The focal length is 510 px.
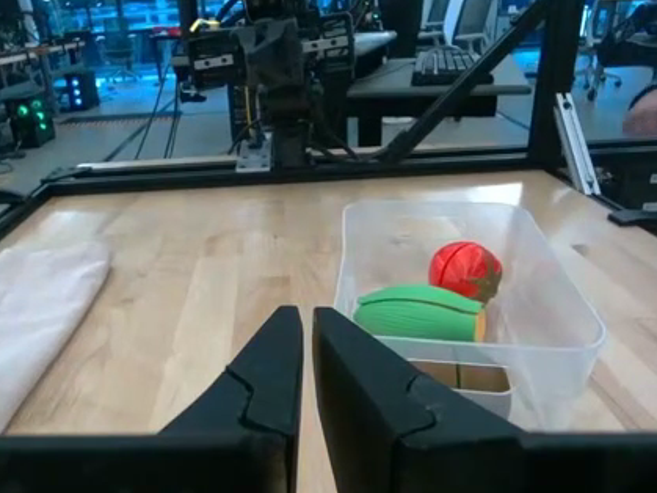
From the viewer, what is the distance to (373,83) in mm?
1117

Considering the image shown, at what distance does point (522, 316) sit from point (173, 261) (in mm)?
324

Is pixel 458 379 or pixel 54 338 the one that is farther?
pixel 54 338

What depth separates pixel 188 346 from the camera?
1.248ft

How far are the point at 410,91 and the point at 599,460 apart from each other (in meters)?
1.058

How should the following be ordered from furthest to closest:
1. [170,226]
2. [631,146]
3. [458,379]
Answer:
[631,146] → [170,226] → [458,379]

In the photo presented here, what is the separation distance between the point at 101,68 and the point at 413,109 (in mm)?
4050

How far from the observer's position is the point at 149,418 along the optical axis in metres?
0.311

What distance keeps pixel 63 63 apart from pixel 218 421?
4916 millimetres

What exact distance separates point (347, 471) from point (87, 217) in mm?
628

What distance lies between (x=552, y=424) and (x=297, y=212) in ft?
1.292

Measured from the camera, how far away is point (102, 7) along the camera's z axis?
4057 millimetres

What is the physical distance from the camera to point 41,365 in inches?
13.52

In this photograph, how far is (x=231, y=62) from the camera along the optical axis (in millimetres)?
547

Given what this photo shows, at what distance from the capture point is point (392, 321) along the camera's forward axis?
1.147ft

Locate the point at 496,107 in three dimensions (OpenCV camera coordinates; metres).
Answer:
(0.321, -0.270, 1.032)

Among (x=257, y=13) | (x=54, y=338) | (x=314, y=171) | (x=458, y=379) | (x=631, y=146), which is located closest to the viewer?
(x=458, y=379)

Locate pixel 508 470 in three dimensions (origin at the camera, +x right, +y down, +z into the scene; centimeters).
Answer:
(1.3, 1.7, 4.0)

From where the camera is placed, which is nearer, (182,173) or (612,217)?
(612,217)

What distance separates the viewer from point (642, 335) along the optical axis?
395 mm

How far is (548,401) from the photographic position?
0.285 m

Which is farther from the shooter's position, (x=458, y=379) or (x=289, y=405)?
(x=458, y=379)

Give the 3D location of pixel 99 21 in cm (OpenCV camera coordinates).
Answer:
(-194.3, -191.9, 408.7)
